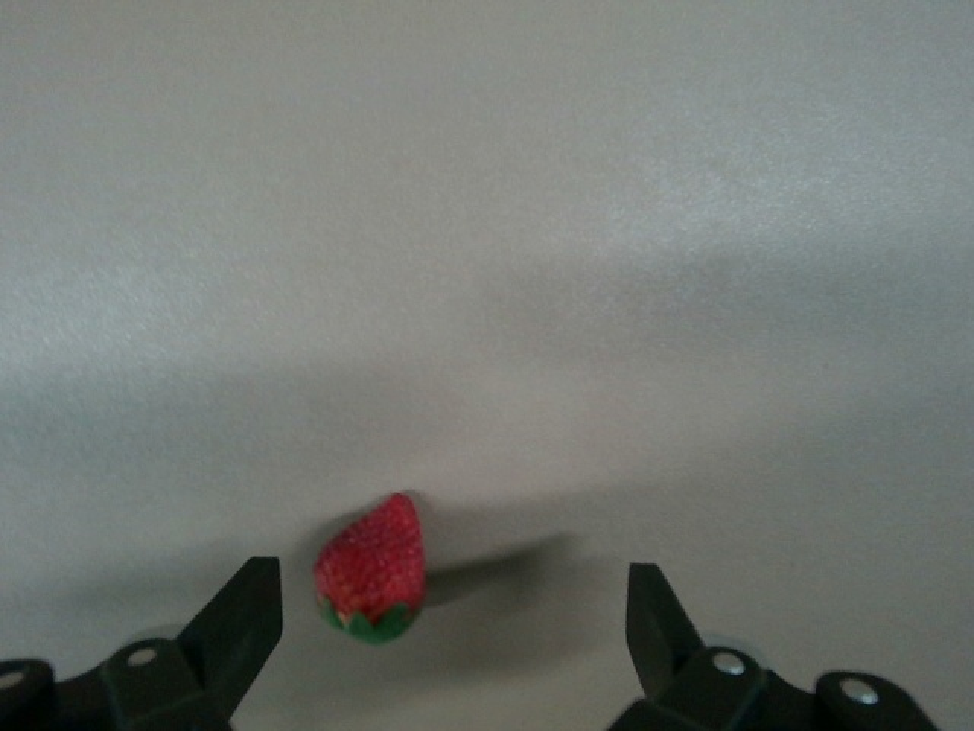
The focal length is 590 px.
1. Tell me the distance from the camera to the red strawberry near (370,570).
153 mm
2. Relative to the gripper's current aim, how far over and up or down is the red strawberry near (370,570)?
Left 21 mm and up 12 mm
